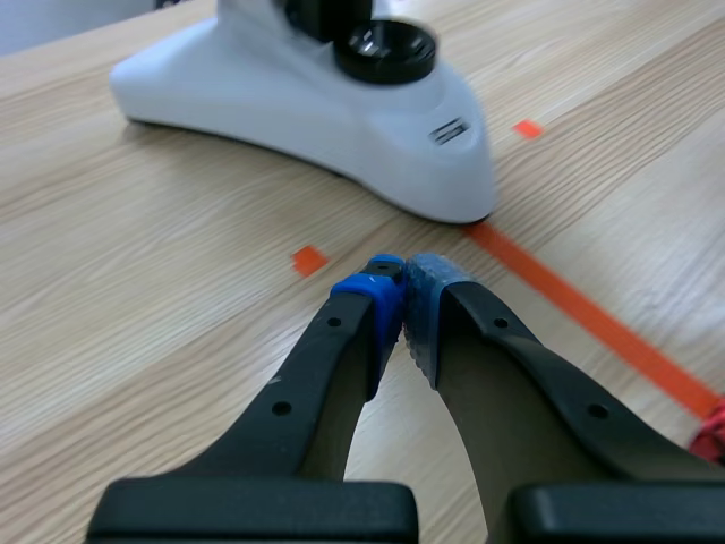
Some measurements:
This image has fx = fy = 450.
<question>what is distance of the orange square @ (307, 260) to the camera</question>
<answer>10.8in</answer>
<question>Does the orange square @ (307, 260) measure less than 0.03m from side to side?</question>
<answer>yes</answer>
